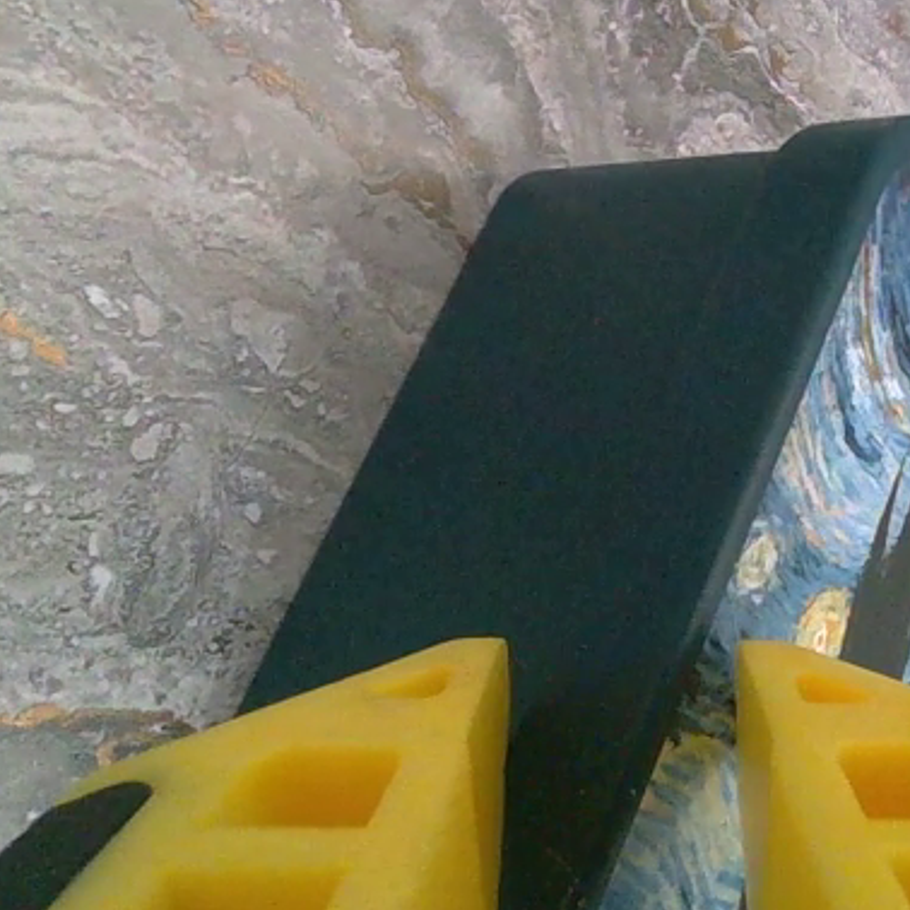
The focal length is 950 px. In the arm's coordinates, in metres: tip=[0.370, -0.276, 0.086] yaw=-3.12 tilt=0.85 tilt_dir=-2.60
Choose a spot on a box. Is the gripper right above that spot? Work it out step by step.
Box: pixel (619, 434)
Spot straight below the gripper: (609, 687)
Offset right in the picture ≈ 0.011 m
Offset up in the picture ≈ 0.023 m
Picture right, in the arm's axes = (cos(yaw), sin(yaw)) = (cos(-3.12), sin(-3.12)) = (-1.000, -0.022)
Picture up, in the arm's axes = (-sin(yaw), cos(yaw)) = (0.022, -1.000)
Move = offset right × picture right + offset up × picture up = 0.011 × (-1.000, -0.022) + 0.023 × (0.022, -1.000) = (-0.010, -0.023) m
Goal = tip + move = (0.370, -0.276) + (-0.010, -0.023) = (0.360, -0.299) m
Distance to move = √((-0.010)² + (-0.023)²) = 0.025 m
Lined up (within 0.02 m)? 0.025 ≥ 0.02, so no
